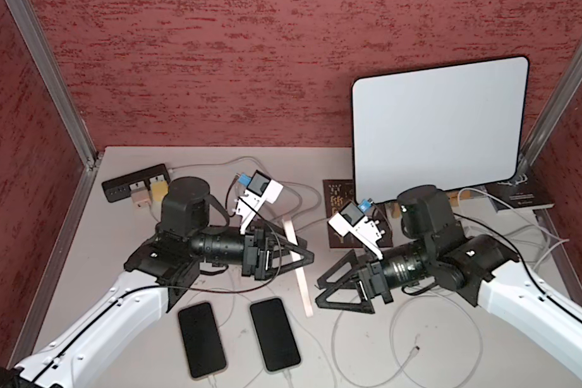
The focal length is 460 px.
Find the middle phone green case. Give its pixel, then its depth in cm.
(273, 328), 91.5 cm
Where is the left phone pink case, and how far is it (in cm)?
(198, 327), 92.8 cm
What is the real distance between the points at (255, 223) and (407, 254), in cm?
22.8
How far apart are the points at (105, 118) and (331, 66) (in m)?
0.60
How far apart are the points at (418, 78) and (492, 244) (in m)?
0.48
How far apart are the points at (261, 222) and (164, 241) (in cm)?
15.4
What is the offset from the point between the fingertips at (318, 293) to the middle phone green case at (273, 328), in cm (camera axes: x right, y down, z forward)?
-7.3, 12.0, 23.3
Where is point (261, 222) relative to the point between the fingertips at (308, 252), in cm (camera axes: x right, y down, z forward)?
-7.3, -4.4, 2.0
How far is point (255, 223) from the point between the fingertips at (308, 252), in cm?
9.2
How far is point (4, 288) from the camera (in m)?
0.91
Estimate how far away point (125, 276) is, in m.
0.57
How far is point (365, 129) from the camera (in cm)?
97.2
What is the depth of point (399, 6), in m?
0.95
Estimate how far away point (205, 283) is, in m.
0.99
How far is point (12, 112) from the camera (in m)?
0.94
